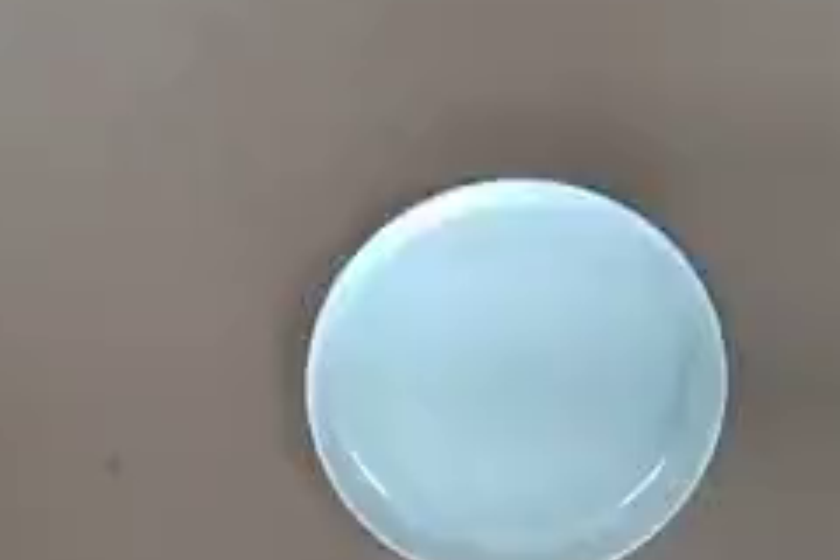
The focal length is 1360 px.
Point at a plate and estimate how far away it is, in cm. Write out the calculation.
Pixel: (519, 344)
Opposite edges: (306, 381), (726, 381)
Size in the image = 726 - 306 = 420 px
Physical size: about 18.7 cm
Depth = focal length * physical size / size in the image = 1360 * 18.7 / 420 = 60.6 cm
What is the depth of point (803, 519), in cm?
62.9
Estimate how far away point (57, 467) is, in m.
0.64
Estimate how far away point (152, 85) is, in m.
0.60
